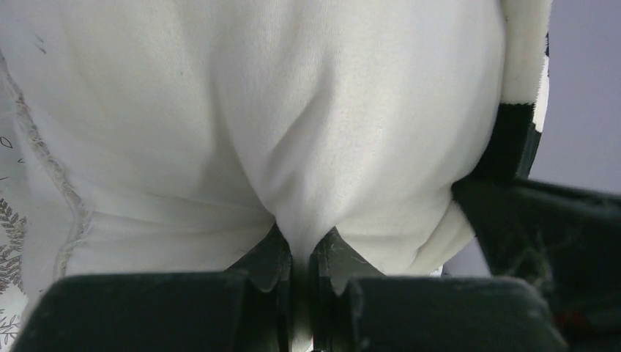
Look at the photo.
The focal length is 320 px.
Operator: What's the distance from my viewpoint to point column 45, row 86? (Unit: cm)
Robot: 13.5 cm
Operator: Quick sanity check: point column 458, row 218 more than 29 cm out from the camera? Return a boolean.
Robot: false
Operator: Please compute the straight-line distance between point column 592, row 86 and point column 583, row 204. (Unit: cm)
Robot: 67.9 cm
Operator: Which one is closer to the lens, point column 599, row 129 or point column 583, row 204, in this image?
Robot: point column 583, row 204
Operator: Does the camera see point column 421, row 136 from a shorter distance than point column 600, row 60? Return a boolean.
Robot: true
